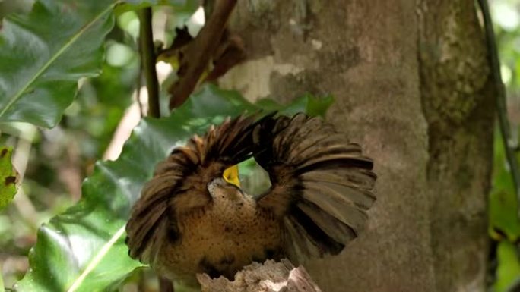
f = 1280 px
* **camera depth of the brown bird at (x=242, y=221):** 97 cm.
